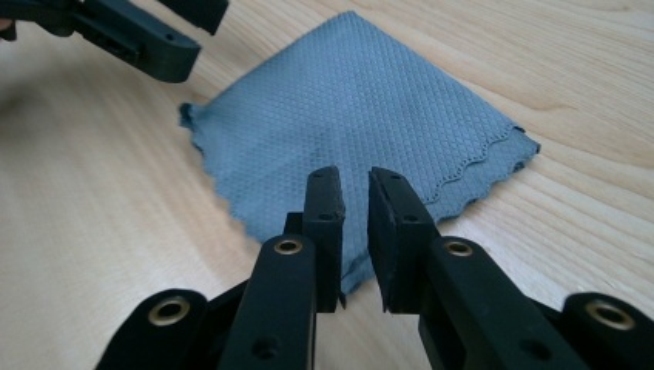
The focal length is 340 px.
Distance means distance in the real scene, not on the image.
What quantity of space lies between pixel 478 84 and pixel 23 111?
0.268 meters

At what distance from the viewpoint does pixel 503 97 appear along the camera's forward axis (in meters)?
0.170

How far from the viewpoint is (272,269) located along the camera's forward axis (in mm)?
61

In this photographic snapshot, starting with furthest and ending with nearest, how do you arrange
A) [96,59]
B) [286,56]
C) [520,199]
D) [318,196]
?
[96,59], [286,56], [520,199], [318,196]

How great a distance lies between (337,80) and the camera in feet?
0.585

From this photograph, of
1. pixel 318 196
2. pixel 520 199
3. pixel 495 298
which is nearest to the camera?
pixel 495 298

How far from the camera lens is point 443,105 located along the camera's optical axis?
0.535ft

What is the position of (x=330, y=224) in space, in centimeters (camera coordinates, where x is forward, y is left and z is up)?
(7.2, -0.1, -0.8)

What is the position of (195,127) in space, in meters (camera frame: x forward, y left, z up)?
(0.173, 0.068, 0.030)

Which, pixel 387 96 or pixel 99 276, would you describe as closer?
pixel 99 276

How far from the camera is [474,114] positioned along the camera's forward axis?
15.8cm

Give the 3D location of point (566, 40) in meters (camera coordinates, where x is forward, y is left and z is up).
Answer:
(0.189, -0.137, 0.082)

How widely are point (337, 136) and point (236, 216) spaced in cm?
6.0

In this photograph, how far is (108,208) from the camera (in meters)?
0.159

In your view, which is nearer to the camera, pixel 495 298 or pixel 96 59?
pixel 495 298

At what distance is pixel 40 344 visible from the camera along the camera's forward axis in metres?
0.128

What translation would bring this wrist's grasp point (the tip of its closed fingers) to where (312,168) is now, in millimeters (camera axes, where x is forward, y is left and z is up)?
(40, 15, 14)

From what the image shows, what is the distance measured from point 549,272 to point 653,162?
73 mm

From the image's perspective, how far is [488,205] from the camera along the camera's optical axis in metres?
0.139

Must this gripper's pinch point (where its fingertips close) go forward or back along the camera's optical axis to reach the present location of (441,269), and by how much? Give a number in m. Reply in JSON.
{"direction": "back", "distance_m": 0.050}

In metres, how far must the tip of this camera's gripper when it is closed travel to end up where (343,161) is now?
0.044

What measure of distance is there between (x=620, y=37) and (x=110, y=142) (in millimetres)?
289

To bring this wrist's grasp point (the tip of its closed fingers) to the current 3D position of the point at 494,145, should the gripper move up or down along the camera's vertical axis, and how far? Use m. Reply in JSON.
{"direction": "up", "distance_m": 0.024}

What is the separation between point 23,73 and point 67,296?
18.1cm

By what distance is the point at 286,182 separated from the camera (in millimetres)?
149

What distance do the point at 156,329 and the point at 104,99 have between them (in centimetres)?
20.0

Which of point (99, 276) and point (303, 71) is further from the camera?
point (303, 71)
